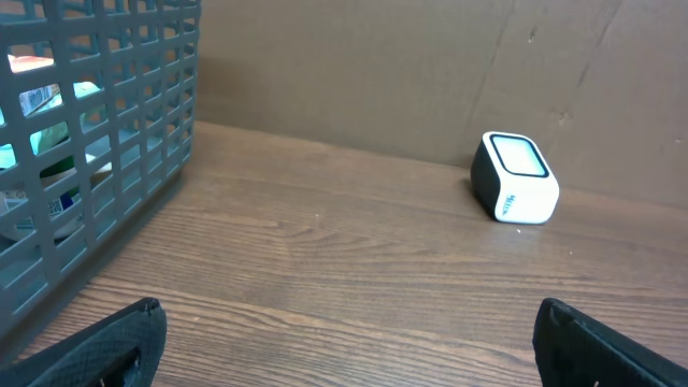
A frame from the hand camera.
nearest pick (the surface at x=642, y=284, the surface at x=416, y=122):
the surface at x=642, y=284
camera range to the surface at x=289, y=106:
23.9 inches
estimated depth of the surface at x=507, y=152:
19.6 inches
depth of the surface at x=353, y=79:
22.6 inches
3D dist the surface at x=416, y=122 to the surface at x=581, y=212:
11.7 inches
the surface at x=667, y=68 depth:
20.4 inches
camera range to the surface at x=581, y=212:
21.5 inches
